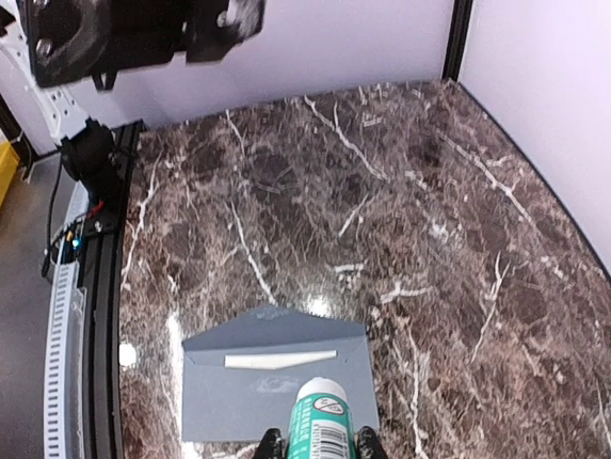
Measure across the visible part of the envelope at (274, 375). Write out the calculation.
True size ≈ 13.6 cm
Opposite edges: (268, 305), (280, 429)
Size in the image = √((280 − 268)² + (429 − 305)²) = 125 px
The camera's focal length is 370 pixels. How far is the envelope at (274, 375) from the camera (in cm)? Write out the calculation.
Distance from the camera = focal length × true size / size in the image = 370 × 13.6 / 125 = 40.3 cm
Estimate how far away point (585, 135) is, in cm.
45.4
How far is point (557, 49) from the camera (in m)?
0.45
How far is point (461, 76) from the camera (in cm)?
75.5
